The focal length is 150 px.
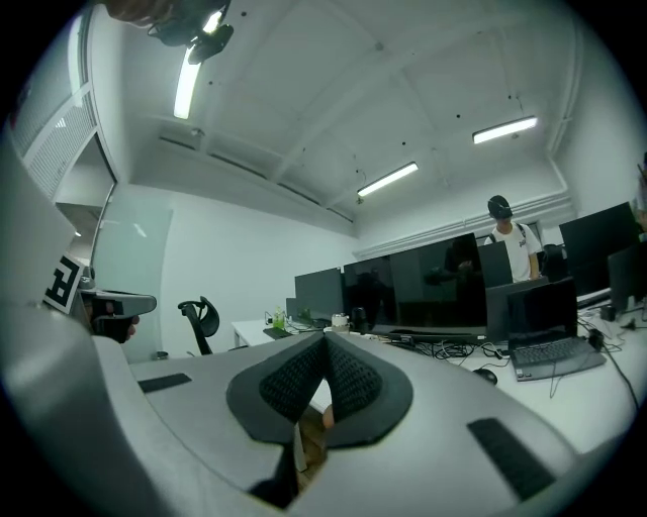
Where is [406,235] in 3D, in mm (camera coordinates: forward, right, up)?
(3232, 1874, 506)

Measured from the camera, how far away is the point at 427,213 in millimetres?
3035

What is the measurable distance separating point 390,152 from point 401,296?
9.890 ft

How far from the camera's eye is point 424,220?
309.7 centimetres

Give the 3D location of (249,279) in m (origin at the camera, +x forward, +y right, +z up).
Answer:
(2.240, -1.186, -0.336)

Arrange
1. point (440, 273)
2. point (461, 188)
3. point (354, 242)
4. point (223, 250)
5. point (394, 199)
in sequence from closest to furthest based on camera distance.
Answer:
point (440, 273) < point (223, 250) < point (461, 188) < point (394, 199) < point (354, 242)

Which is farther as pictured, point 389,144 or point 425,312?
point 389,144

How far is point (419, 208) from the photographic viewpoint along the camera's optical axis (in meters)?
3.182

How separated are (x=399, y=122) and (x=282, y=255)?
3.076 meters

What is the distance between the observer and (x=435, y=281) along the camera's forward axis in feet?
1.620

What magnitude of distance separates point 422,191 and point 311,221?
9.002 ft

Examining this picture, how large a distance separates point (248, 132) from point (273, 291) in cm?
274.7

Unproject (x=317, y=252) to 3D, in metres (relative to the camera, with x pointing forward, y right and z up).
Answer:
(3.367, -0.154, 0.109)

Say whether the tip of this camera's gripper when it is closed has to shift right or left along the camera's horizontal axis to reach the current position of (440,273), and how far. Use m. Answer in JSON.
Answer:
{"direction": "right", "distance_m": 0.429}

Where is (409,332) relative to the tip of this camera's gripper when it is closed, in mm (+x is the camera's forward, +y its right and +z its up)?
(437, 356, -255)

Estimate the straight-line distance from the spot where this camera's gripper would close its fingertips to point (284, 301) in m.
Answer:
2.642

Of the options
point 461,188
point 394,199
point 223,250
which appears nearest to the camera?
point 223,250

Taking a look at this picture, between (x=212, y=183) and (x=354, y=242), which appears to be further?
(x=354, y=242)

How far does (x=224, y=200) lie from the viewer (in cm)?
225.3

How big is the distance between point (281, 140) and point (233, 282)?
2.499 metres

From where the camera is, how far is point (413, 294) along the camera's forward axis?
55.2 cm

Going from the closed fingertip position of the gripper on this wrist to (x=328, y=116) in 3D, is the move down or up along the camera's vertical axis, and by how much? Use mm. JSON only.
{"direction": "up", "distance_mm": 2078}

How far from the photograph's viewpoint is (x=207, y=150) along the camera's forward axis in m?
2.078

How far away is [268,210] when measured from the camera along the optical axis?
9.227 feet

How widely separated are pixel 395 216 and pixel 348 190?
140.6cm

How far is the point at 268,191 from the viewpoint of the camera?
295.4 centimetres

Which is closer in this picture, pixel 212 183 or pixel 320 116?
pixel 320 116
